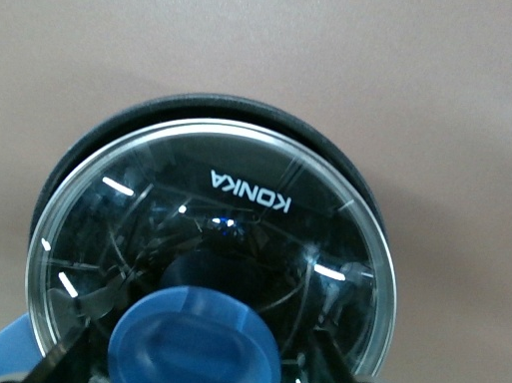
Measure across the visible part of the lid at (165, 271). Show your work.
True size ≈ 15.9 cm
Edge pixels: (27, 271), (392, 271)
Apparent size = 392 − 27 = 365 px
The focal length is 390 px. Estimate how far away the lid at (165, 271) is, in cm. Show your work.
Depth = focal length × true size / apparent size = 390 × 15.9 / 365 = 17.0 cm
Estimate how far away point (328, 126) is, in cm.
23.8
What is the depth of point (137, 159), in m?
0.155
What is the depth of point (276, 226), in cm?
15.7
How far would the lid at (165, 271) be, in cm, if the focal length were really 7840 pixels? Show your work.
Depth = focal length × true size / apparent size = 7840 × 15.9 / 365 = 341.5 cm
